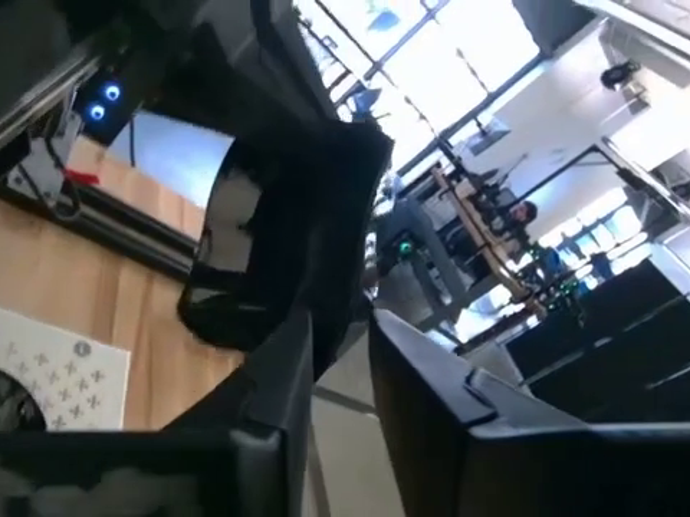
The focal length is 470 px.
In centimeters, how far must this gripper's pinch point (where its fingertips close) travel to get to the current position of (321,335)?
3.7

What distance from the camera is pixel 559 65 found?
4.482 meters

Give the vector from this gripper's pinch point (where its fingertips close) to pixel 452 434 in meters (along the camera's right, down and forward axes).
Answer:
(0.013, 0.006, -0.045)

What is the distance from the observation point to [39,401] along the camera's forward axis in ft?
0.724

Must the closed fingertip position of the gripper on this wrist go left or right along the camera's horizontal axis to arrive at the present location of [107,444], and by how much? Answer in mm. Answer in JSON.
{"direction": "left", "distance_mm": 19}

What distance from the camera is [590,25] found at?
439.7cm

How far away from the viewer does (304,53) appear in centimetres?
15.9

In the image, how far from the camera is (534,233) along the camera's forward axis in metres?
4.596

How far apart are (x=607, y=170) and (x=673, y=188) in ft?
2.265

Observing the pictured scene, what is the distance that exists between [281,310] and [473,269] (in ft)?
11.924

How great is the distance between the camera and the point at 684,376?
4359mm

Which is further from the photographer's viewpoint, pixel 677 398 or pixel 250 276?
pixel 677 398

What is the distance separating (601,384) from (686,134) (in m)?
2.371

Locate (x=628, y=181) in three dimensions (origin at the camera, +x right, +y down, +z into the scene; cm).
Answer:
(250.1, -68.2, 432.9)

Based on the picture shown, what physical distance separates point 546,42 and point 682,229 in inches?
84.20

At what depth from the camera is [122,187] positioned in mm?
620

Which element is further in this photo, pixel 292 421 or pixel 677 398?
pixel 677 398

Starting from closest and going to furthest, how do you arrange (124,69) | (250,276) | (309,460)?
(124,69) < (250,276) < (309,460)

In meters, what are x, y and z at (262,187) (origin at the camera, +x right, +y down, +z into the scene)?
(-0.031, -0.027, 0.173)

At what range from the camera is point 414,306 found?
151.27 inches

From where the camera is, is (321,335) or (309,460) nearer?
(321,335)

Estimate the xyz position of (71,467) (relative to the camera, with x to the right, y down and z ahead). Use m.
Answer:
(-0.021, 0.016, 0.034)

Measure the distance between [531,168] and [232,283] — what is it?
4.675 meters

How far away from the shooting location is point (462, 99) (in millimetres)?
4749

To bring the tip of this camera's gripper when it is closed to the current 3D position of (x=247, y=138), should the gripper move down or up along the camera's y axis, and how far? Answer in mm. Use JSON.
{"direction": "up", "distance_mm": 61}

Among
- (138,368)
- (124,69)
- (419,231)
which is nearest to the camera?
(124,69)
